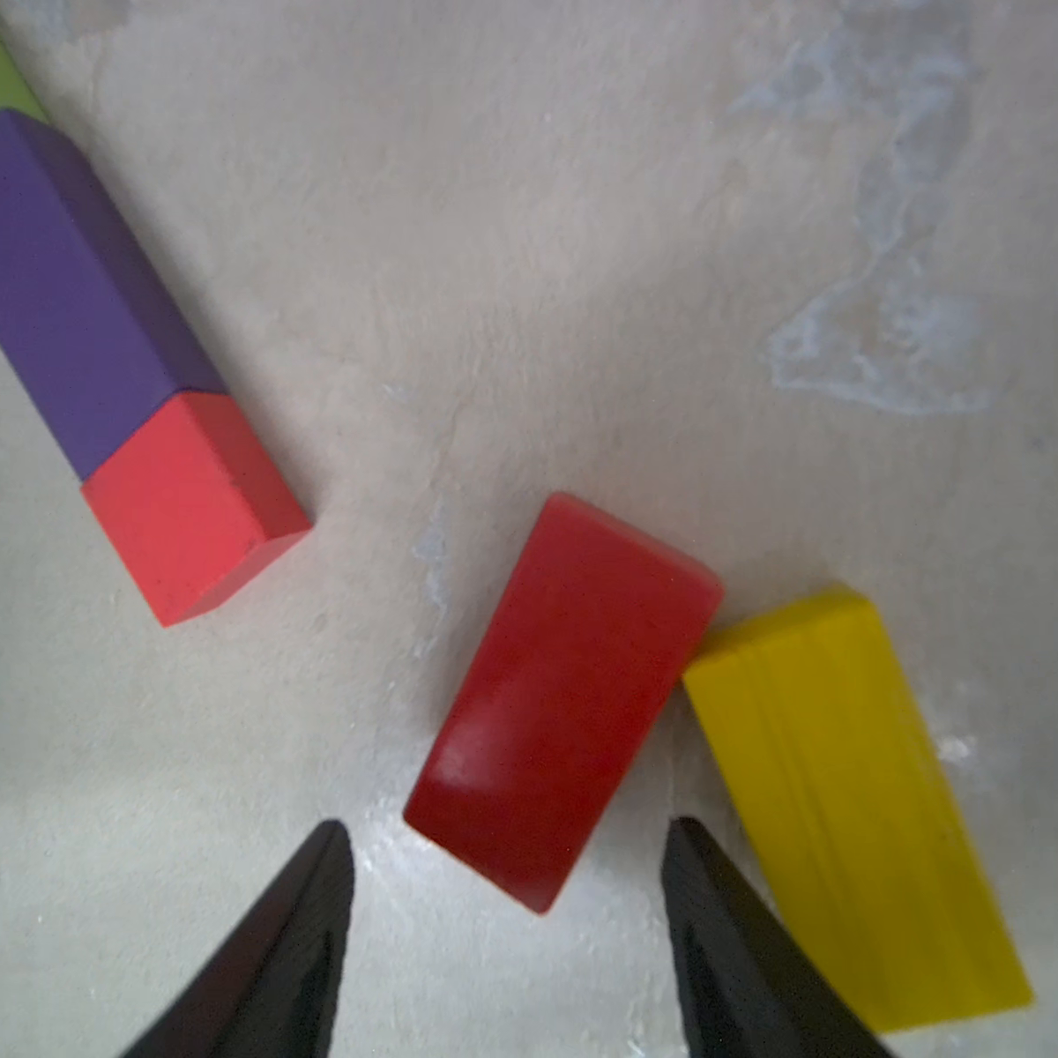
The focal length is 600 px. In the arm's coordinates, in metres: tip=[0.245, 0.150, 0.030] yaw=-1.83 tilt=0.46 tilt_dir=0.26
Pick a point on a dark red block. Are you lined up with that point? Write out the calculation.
Dark red block: pixel (566, 697)
Where the gripper would land: (518, 845)
Gap right in the picture: about 0.008 m
Gap up in the picture: about 0.025 m
Picture right, in the arm's axes = (cos(yaw), sin(yaw)) = (cos(-1.83), sin(-1.83)) = (-0.256, -0.967)
Picture up, in the arm's axes = (-sin(yaw), cos(yaw)) = (0.967, -0.256)
Move = gap right * picture right + gap up * picture up = 0.008 * (-0.256, -0.967) + 0.025 * (0.967, -0.256) = (0.022, -0.014) m
Goal = tip + move = (0.245, 0.150) + (0.022, -0.014) = (0.267, 0.136) m
Distance to move = sqrt(0.022^2 + (-0.014)^2) = 0.026 m
Lined up (within 0.02 m)? 0.026 >= 0.02, so no
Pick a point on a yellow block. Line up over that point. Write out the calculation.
Yellow block: pixel (853, 805)
Where the gripper would land: (518, 845)
Gap right in the picture: about 0.051 m
Gap up in the picture: about 0.013 m
Picture right, in the arm's axes = (cos(yaw), sin(yaw)) = (cos(-1.83), sin(-1.83)) = (-0.256, -0.967)
Picture up, in the arm's axes = (-sin(yaw), cos(yaw)) = (0.967, -0.256)
Move = gap right * picture right + gap up * picture up = 0.051 * (-0.256, -0.967) + 0.013 * (0.967, -0.256) = (0.000, -0.053) m
Goal = tip + move = (0.245, 0.150) + (0.000, -0.053) = (0.245, 0.097) m
Distance to move = sqrt(0.000^2 + (-0.053)^2) = 0.053 m
Lined up before moving (within 0.02 m)? 0.053 >= 0.02, so no
